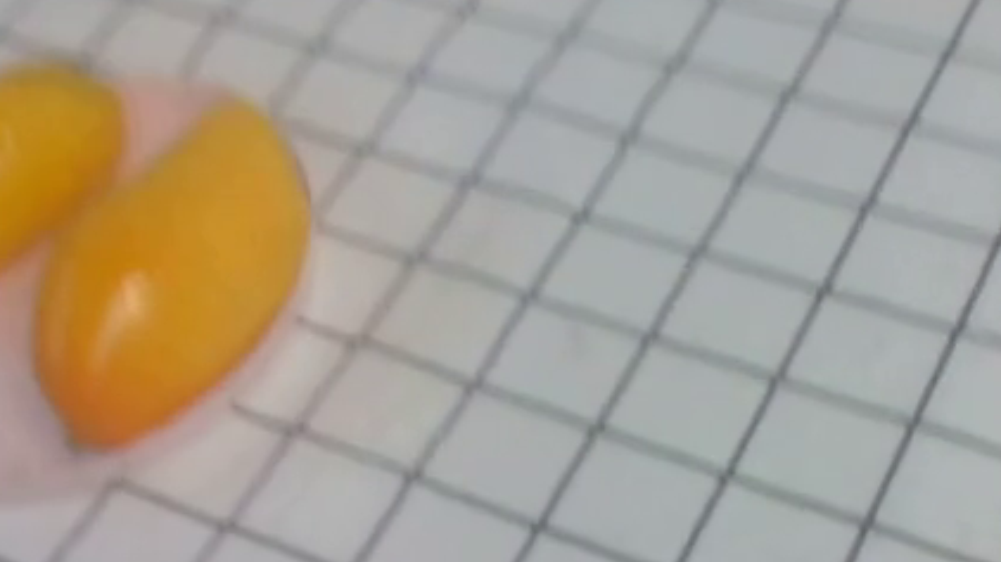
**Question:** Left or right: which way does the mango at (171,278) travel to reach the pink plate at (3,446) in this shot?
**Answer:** left

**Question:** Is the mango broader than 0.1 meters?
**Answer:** no

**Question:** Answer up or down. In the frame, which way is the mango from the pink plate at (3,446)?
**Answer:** up

